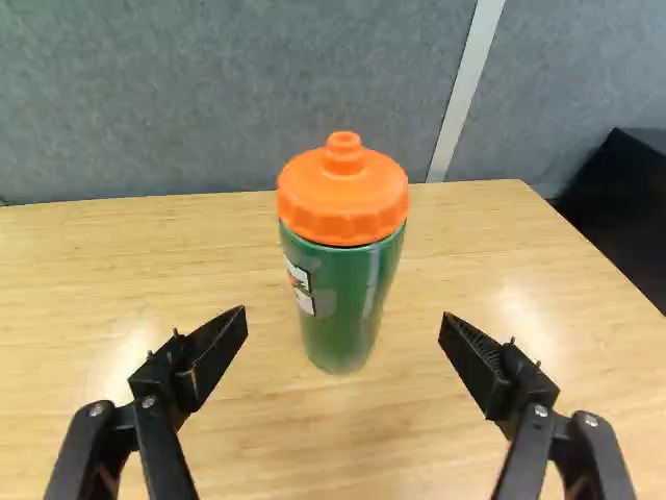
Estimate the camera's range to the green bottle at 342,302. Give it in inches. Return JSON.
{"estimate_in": 5.6}
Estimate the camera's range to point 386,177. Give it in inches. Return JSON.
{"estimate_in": 4.4}
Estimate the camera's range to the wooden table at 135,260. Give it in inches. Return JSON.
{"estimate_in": 13.3}
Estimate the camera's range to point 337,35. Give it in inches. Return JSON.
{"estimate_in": 13.4}
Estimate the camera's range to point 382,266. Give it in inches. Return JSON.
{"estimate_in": 5.1}
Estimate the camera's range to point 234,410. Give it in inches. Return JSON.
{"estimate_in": 8.8}
